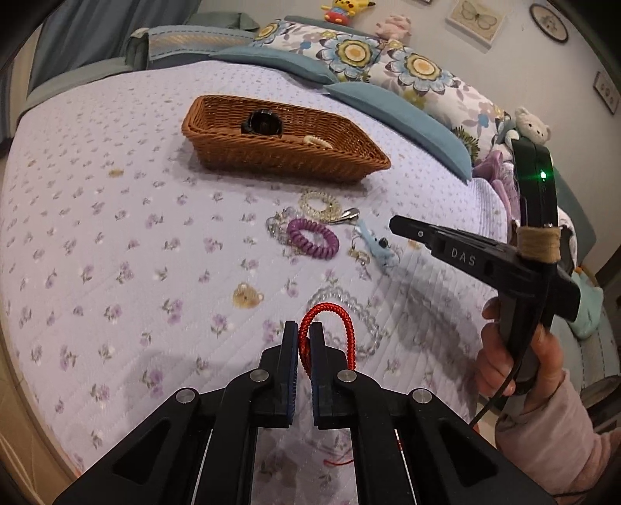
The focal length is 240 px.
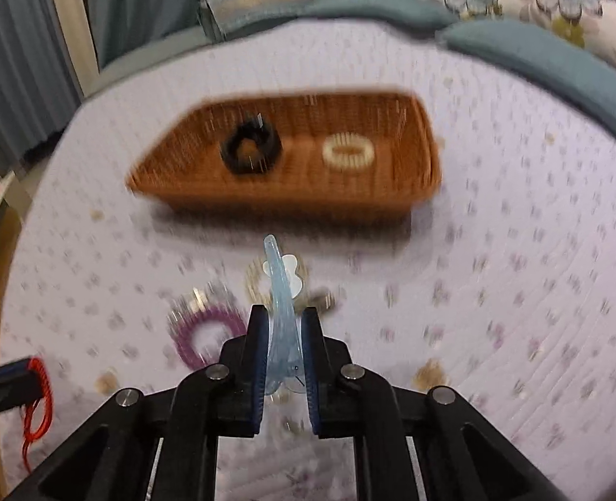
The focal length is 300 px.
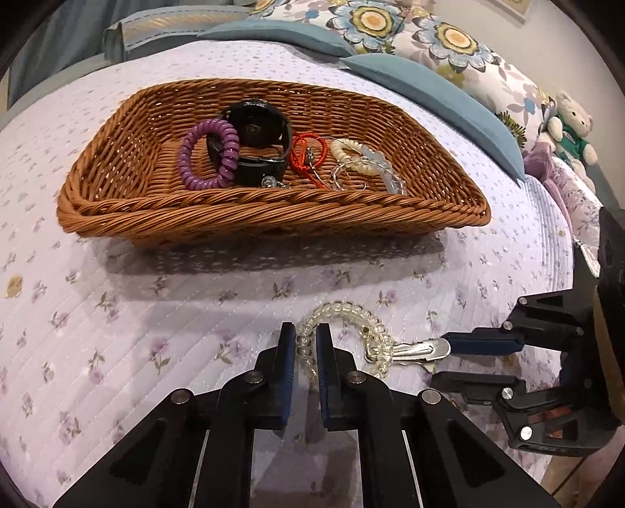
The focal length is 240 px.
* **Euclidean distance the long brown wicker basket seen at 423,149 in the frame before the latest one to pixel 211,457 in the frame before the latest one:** 9.5 inches
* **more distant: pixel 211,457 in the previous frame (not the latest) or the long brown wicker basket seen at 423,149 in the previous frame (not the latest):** the long brown wicker basket seen at 423,149 in the previous frame (not the latest)
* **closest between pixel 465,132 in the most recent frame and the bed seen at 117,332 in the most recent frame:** the bed seen at 117,332 in the most recent frame
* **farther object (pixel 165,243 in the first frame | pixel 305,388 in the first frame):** pixel 165,243 in the first frame
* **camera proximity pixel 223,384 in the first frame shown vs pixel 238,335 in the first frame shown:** pixel 223,384 in the first frame shown
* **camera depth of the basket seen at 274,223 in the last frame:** 3.6 inches
